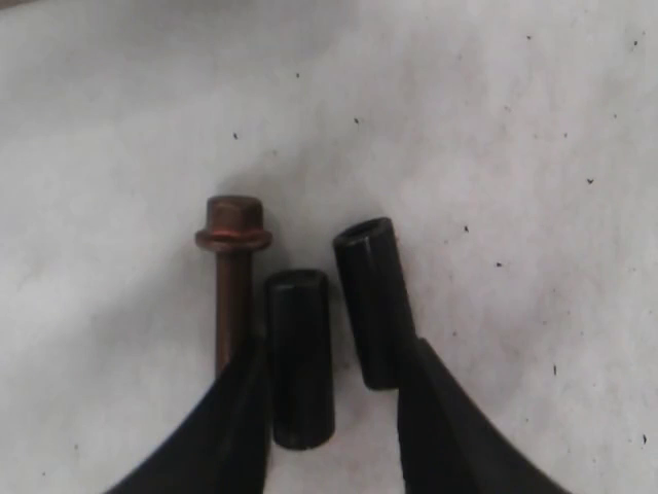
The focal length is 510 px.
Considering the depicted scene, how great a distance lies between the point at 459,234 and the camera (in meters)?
0.134

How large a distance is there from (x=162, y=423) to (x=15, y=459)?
1.35 inches

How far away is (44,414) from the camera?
4.74 inches

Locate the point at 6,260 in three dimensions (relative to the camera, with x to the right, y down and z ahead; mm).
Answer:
(-72, 8, 114)

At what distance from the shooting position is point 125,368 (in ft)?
0.401

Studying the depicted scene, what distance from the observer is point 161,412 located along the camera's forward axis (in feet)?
0.412

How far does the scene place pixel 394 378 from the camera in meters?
0.121

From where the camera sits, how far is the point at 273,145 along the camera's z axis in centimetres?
12.1

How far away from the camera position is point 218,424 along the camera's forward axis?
0.083 meters

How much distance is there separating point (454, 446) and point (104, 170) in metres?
0.091

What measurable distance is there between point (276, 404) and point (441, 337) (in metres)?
0.050

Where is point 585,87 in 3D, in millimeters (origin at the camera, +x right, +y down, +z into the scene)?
(67, -36, 135)

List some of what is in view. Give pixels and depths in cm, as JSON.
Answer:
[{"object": "loose copper-coloured flanged hex bolt", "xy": [233, 262], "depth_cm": 11.1}, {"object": "tilted sleeve", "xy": [372, 298], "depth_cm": 11.7}, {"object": "white cloth-covered bench", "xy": [494, 124], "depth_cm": 13.2}, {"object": "straight sleeve", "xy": [300, 355], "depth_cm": 11.1}]

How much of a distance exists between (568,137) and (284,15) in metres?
0.080

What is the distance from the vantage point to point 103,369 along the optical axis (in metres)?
0.121
